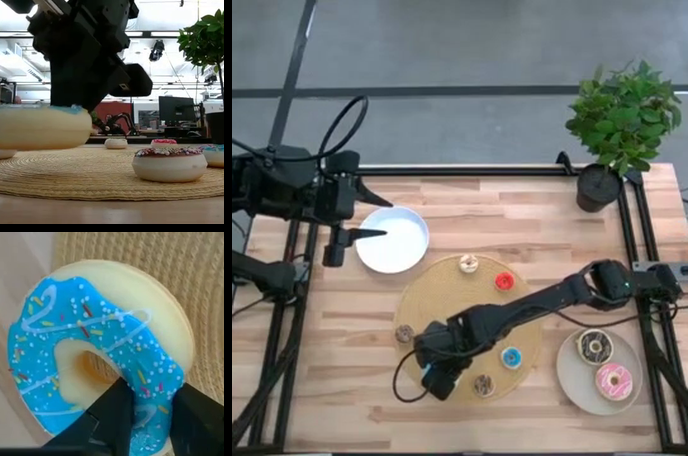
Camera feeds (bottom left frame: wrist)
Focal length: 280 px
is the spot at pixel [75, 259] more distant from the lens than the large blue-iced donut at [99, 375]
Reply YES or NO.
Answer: YES.
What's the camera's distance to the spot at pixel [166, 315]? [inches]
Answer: 3.6 in.
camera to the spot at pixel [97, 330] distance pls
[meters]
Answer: 0.093 m.
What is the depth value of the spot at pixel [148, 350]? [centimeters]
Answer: 8.8 cm.
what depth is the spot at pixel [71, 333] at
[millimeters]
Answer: 98 mm.
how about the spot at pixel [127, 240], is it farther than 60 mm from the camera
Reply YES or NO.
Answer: YES.
